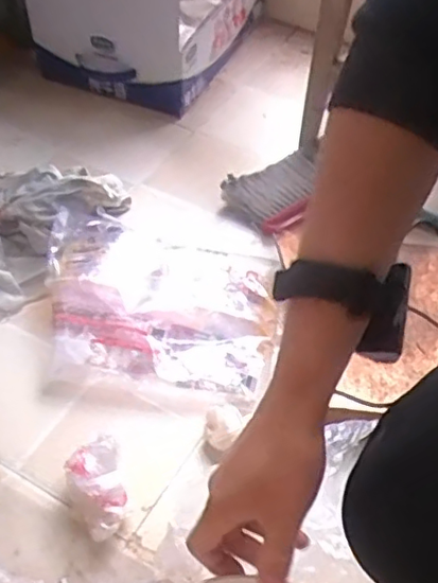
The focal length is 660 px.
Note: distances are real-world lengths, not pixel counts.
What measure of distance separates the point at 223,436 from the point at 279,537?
0.29 m

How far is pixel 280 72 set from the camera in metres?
1.21

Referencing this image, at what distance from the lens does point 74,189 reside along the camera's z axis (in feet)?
2.87

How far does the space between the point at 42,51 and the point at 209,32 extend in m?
0.26

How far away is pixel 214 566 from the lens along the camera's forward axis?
44.3 cm

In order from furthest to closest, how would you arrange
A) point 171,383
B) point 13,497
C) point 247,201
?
point 247,201
point 171,383
point 13,497

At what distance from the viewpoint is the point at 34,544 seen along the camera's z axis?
2.077ft

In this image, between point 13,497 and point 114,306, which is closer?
point 13,497

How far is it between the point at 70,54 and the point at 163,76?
0.526ft

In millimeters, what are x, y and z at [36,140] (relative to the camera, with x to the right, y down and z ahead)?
(-277, -226, 1036)

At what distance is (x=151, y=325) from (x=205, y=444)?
162 mm

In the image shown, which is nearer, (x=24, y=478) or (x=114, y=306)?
(x=24, y=478)

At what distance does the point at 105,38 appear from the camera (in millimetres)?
1079

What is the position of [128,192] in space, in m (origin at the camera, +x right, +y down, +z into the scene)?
(-0.129, -0.139, 0.972)

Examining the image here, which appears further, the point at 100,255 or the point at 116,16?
the point at 116,16

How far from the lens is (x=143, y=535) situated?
2.108ft

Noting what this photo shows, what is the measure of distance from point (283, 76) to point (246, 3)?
0.14 meters

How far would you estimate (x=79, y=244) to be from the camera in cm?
84.7

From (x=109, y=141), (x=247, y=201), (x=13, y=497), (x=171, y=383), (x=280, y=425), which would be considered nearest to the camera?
(x=280, y=425)

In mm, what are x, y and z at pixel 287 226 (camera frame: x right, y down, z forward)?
(93, -86, 914)

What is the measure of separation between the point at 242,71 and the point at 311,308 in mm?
893

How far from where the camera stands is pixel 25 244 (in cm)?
89.0

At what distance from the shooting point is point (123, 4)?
1.06 m
